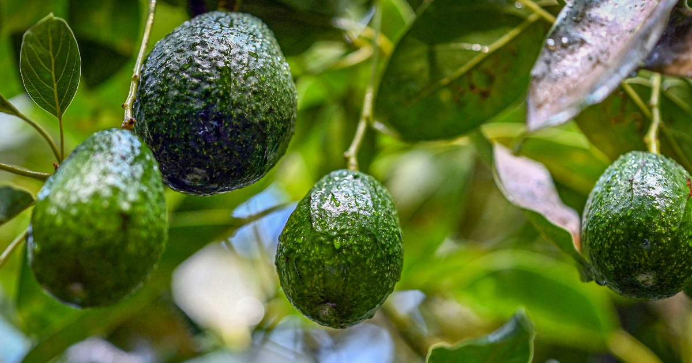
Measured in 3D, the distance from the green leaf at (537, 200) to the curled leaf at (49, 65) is 11 inches.
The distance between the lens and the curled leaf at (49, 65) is 18 inches.
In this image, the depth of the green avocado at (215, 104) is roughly 18 inches.
